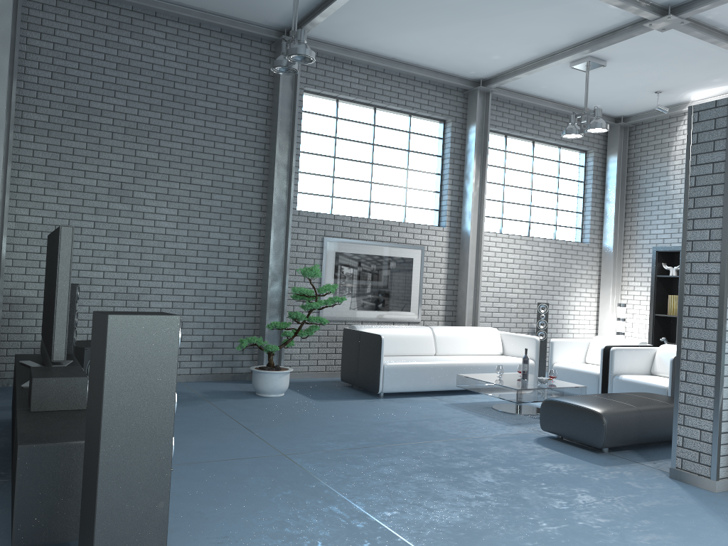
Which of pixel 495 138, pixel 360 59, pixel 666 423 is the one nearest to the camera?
pixel 666 423

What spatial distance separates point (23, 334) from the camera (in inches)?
241

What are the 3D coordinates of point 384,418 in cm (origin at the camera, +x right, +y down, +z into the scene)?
(19, 129, 559)

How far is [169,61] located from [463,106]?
13.0 feet

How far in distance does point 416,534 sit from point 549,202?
763 cm

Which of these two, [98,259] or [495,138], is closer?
[98,259]

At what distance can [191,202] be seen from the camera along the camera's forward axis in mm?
6904

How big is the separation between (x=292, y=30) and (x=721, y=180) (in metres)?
3.75

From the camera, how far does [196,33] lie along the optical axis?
22.7ft

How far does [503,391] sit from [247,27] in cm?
478

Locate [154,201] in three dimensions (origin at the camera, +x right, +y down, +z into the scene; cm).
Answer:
(-223, -76, 672)

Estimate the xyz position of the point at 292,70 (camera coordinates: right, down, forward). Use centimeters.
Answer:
(-68, -192, 597)

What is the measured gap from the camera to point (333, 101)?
795cm

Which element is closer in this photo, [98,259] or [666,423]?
[666,423]

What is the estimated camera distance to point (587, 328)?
9.96 meters

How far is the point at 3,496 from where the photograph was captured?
10.5ft

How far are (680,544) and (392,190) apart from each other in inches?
234

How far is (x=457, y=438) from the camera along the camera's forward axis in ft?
16.4

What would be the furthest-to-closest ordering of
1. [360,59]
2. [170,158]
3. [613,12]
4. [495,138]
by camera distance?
1. [495,138]
2. [360,59]
3. [170,158]
4. [613,12]

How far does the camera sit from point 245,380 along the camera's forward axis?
719 cm

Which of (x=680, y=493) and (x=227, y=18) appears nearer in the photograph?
(x=680, y=493)

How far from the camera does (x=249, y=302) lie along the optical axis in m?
7.25

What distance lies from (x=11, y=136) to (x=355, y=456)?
14.2 feet
